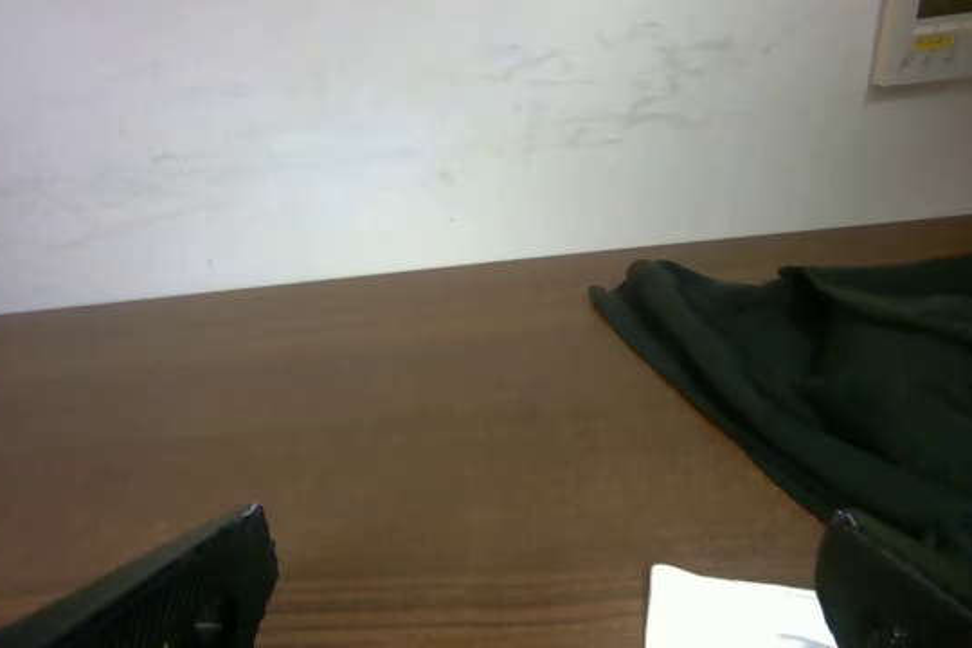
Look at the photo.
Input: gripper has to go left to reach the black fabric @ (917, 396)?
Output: No
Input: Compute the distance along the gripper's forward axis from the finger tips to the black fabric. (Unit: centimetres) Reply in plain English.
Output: Around 19.2cm to go.
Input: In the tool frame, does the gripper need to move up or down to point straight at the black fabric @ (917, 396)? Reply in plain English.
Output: Shift down.
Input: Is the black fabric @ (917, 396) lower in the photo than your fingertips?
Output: No.
